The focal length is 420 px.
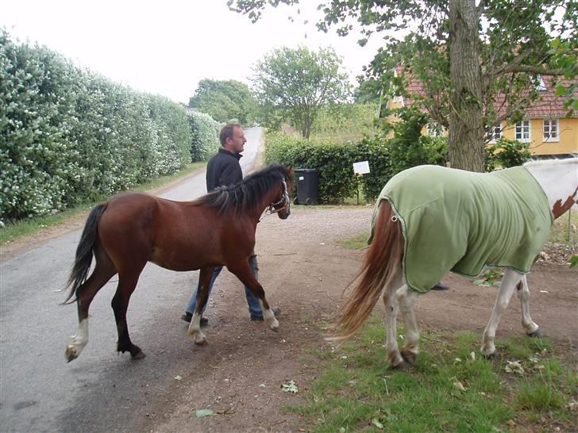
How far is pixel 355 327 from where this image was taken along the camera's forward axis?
347cm

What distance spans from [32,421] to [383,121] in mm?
7235

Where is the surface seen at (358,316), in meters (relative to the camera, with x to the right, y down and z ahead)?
(0.57, 0.82, 3.48)

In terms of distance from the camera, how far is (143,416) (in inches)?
118

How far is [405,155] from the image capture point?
320 inches

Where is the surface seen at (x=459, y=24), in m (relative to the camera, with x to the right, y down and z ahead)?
(2.65, -3.00, 6.60)

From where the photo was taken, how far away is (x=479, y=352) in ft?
12.1

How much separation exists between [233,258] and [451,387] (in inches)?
85.4

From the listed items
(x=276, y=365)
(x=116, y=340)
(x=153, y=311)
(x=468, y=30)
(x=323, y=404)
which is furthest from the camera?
(x=468, y=30)

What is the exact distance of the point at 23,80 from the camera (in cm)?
943

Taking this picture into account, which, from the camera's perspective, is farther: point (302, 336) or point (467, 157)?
point (467, 157)

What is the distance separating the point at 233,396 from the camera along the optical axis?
10.6 feet

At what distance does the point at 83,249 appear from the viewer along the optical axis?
3662 millimetres

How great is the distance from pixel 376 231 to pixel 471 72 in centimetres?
452

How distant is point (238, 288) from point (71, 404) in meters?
3.00

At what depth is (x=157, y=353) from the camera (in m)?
4.04

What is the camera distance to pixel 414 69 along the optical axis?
7.16 metres

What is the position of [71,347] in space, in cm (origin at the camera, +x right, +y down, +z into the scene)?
(-182, 110, 356)

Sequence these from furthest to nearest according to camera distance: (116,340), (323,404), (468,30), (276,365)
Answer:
(468,30) → (116,340) → (276,365) → (323,404)

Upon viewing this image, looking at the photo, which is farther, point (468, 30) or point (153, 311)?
point (468, 30)

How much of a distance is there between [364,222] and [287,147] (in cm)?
746

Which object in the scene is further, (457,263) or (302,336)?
(302,336)

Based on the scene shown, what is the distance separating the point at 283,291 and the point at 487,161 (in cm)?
743
